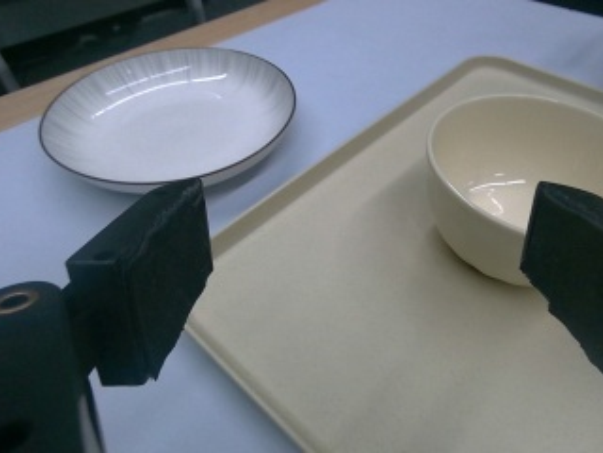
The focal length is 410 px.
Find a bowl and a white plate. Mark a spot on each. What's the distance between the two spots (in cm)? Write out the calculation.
Bowl: at (509, 142), depth ≈ 26.8 cm
White plate: at (179, 114), depth ≈ 33.9 cm
Difference in the image plane ≈ 24.7 cm
Depth difference = 33.9 - 26.8 = 7.1 cm
Total distance = √(difference in the image plane² + depth difference²) = √(24.7² + 7.1²) = 25.7 cm
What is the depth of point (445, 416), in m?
0.184
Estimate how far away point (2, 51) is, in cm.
155.0
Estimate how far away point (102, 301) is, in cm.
6.7
